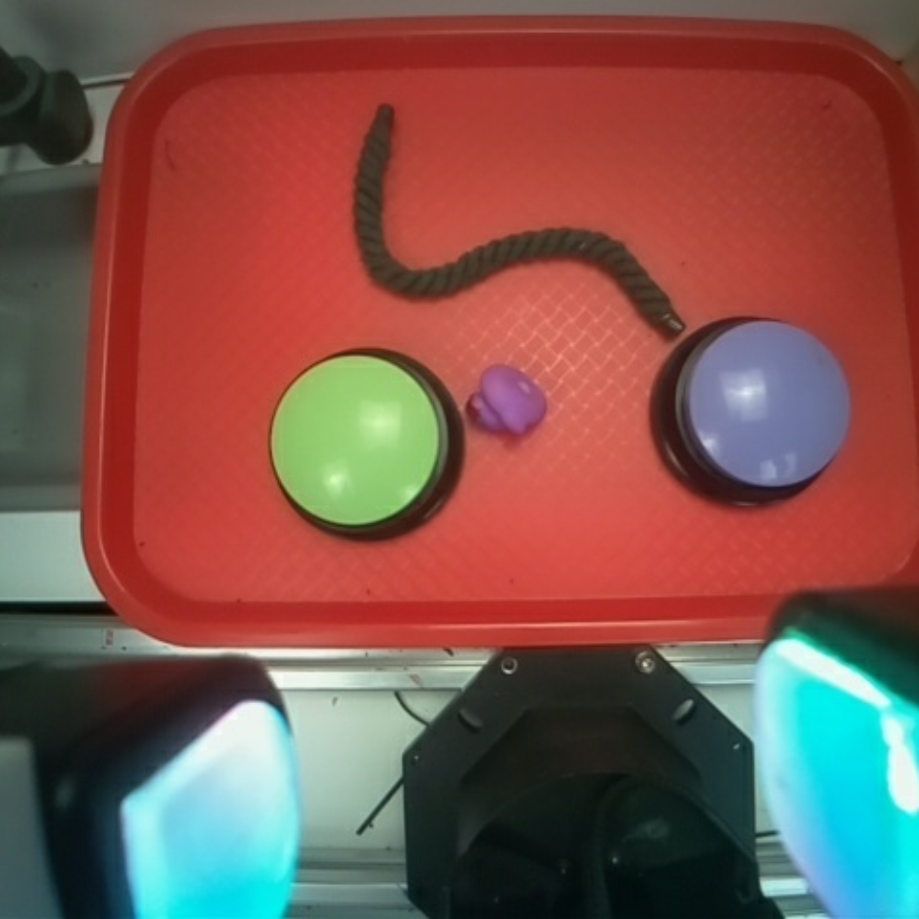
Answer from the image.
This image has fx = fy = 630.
Q1. If a sideways scanning beam hits the green button at (353, 441) after the purple-blue domed button at (761, 404), is it travelling toward the right or left?
A1. Left.

Q2. Seen from behind a backlit sign showing this photo, does the purple-blue domed button at (761, 404) appear to the left or right of the green button at (353, 441)?
A2. Left.

